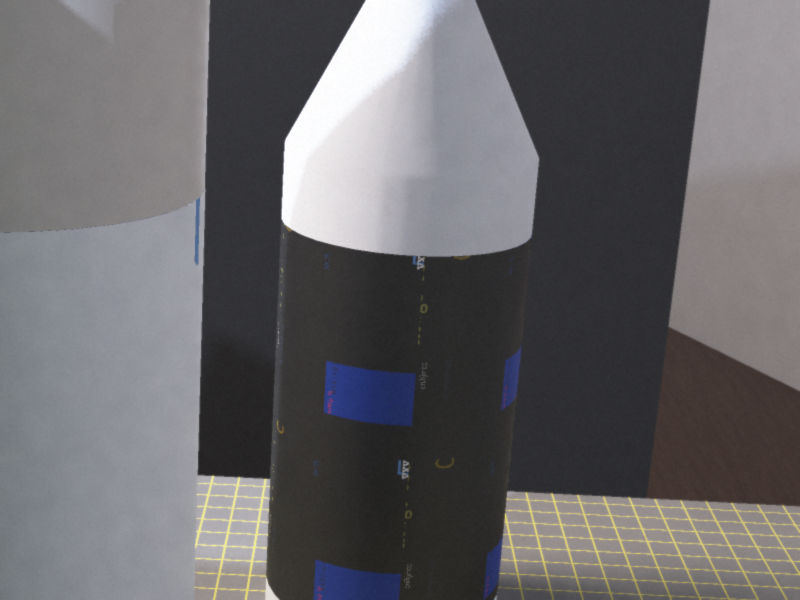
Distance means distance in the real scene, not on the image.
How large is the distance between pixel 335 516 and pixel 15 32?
0.186 meters

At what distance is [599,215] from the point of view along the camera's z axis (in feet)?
2.640

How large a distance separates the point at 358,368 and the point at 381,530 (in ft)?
0.145

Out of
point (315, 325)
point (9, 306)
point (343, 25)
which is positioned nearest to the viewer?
point (9, 306)

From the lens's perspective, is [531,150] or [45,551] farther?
[531,150]

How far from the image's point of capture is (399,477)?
0.364 metres

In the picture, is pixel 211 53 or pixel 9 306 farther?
pixel 211 53

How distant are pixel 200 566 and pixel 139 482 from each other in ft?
0.627

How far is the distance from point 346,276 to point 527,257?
0.166 ft

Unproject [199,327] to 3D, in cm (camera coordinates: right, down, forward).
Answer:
(-3.8, 0.5, 26.9)

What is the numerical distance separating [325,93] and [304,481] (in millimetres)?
101

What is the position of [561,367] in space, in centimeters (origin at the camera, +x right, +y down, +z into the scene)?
(9.4, 3.9, 83.1)

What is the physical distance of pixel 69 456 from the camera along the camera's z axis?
0.794ft

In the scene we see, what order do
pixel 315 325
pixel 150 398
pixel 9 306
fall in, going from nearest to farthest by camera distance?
1. pixel 9 306
2. pixel 150 398
3. pixel 315 325

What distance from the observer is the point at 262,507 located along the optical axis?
0.480 m

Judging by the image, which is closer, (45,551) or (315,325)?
(45,551)

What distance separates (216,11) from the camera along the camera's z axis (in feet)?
2.516

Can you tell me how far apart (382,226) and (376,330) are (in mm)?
27

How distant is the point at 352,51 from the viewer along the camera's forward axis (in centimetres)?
35.4

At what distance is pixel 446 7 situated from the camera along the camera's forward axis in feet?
1.146

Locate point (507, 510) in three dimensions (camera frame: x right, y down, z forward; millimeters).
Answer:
(37, 73, 491)

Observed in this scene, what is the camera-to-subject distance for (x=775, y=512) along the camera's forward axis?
50.4 centimetres

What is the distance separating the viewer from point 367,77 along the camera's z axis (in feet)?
1.142
